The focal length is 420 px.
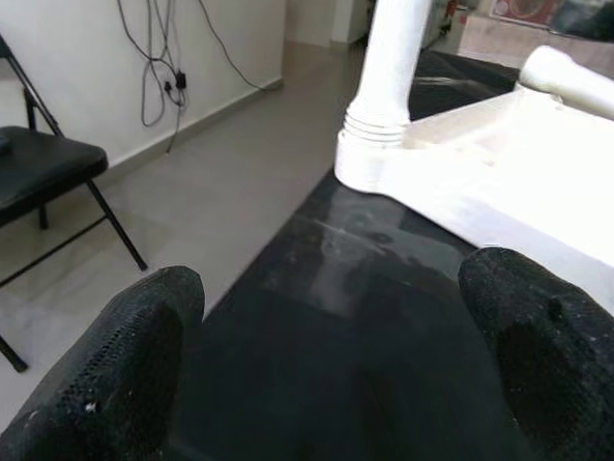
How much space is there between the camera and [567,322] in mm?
69

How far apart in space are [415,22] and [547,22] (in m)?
1.184

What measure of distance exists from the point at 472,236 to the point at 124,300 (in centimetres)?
26.2

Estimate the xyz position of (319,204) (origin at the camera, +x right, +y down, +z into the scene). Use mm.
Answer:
(10, -20, 327)

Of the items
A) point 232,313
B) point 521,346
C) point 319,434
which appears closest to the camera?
point 521,346

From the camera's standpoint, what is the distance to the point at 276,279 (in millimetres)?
258

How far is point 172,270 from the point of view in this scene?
95 mm

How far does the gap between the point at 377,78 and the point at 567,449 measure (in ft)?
0.844

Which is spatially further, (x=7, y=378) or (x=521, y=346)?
(x=7, y=378)

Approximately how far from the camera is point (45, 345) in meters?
0.987

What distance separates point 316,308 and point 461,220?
0.412 feet

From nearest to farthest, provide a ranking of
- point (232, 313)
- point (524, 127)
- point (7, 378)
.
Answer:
point (232, 313)
point (524, 127)
point (7, 378)

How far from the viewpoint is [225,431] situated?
17.8cm

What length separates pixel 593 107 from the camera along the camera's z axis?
46.1cm

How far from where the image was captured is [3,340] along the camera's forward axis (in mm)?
897

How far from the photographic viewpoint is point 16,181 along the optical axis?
2.770 feet

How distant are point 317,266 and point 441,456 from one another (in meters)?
0.128

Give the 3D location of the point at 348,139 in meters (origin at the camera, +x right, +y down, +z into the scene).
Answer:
(0.031, -0.069, 0.319)

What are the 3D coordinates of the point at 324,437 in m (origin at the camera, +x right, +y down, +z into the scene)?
(0.007, 0.089, 0.181)

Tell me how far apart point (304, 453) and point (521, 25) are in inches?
54.20

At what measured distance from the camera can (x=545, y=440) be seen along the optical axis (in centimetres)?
7.1

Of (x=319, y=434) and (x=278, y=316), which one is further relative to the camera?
(x=278, y=316)

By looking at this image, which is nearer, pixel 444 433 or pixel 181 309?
pixel 181 309
